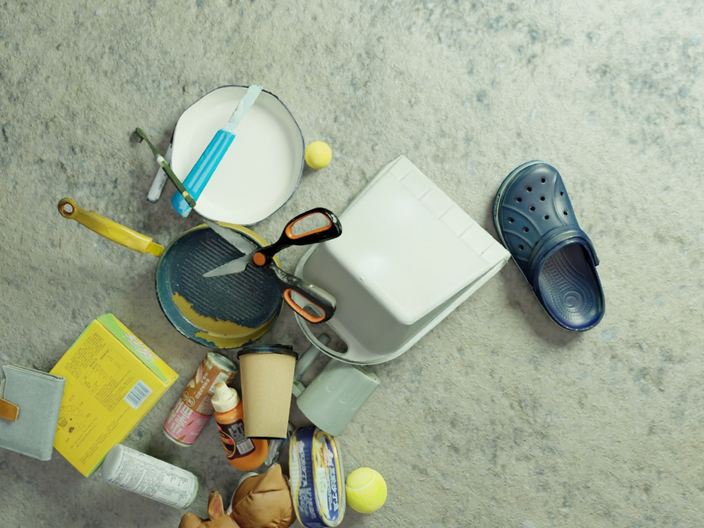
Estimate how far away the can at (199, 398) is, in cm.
105.9
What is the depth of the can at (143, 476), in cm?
105.0
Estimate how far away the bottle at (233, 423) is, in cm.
103.1
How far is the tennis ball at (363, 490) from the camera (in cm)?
102.7
